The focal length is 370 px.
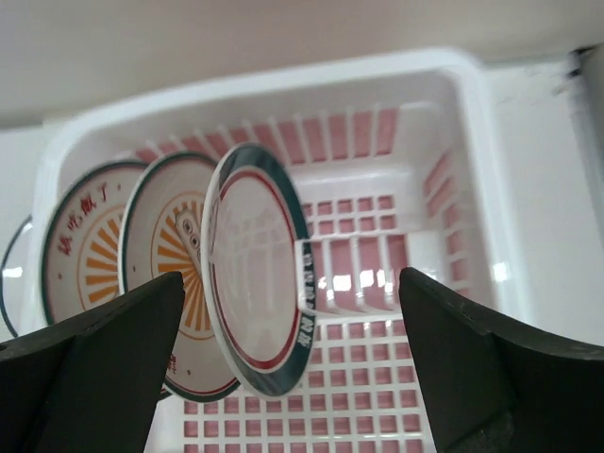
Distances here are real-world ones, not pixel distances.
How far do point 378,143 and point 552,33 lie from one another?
22.4cm

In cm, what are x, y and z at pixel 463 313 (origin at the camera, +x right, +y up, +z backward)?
(4.1, -2.1, -9.4)

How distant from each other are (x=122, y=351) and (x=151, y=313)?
2.0cm

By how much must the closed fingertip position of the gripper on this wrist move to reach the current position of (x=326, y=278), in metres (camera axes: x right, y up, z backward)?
(0.026, -0.027, -0.199)

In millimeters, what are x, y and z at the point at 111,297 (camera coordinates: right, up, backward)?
(-132, -47, -255)

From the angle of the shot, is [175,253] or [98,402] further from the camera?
[175,253]

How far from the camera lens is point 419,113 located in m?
0.28

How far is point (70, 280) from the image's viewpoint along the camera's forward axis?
0.23 meters

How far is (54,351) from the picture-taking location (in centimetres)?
7.4

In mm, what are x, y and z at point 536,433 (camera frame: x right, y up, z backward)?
(41, -36, -65)

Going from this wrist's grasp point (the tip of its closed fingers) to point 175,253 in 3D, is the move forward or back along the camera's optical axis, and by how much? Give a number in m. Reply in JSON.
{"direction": "forward", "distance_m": 0.104}

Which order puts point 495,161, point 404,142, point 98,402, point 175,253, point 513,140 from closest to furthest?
point 98,402, point 495,161, point 175,253, point 404,142, point 513,140

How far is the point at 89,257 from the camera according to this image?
0.798ft

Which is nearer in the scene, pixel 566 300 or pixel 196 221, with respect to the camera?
pixel 196 221

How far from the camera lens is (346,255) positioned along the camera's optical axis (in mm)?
351

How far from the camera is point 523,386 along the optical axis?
0.07 metres

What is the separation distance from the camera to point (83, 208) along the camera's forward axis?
0.786 ft

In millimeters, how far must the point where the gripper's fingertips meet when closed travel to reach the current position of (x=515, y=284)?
134

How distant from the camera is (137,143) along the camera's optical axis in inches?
11.47

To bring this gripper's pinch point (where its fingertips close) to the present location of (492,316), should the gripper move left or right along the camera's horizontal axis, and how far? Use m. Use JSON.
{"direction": "right", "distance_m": 0.052}

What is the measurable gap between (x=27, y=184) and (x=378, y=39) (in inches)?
17.03

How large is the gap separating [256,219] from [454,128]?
0.501 ft

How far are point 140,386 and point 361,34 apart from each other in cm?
36.2

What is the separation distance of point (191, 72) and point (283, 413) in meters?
0.36

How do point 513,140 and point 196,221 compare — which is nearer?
point 196,221

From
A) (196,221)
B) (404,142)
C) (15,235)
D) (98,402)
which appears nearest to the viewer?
(98,402)

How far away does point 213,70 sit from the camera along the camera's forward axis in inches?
15.80
